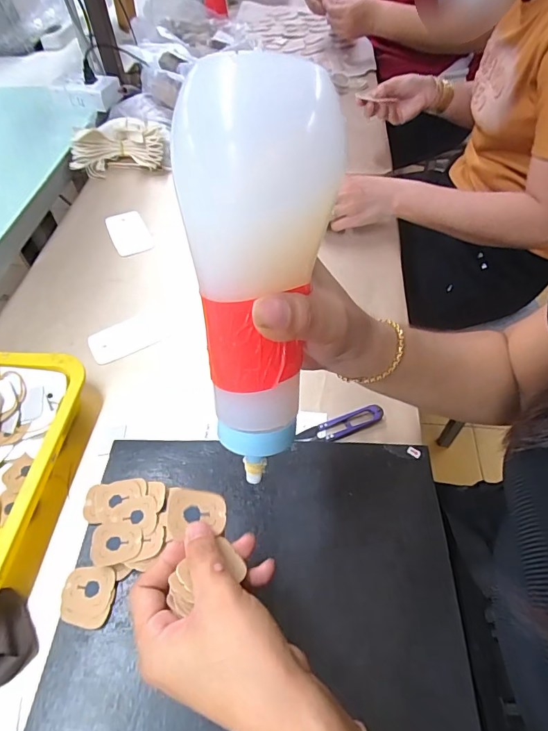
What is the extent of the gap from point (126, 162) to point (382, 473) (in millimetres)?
692

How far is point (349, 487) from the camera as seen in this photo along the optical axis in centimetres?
38.3

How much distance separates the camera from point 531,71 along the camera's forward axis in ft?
1.720

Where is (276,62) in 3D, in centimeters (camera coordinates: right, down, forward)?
(0.1, -10.8, 15.1)

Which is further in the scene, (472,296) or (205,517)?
(472,296)

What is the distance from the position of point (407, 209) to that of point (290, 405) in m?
0.488

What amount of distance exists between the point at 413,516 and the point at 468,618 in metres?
0.084

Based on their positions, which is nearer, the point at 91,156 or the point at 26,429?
the point at 26,429

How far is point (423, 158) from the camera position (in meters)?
1.198

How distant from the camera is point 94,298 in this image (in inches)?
22.41

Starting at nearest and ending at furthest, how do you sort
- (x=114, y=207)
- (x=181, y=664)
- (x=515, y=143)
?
(x=181, y=664), (x=515, y=143), (x=114, y=207)

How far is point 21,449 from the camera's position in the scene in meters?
0.422

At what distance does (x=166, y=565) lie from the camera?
0.255 meters

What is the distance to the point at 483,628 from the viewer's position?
0.325m

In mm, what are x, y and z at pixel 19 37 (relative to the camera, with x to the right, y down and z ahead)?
(-589, -759, 984)

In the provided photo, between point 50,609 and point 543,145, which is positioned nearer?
point 50,609

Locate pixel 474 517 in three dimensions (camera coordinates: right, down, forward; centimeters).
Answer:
(18.0, 13.6, 37.9)

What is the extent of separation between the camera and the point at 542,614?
21.1 centimetres

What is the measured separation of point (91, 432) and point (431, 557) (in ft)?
1.143

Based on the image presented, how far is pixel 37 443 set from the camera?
42.3cm

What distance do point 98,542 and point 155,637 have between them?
0.475 feet

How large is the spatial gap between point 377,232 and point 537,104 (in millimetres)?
242

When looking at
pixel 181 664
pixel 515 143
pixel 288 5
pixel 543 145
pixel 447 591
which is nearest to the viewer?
pixel 181 664
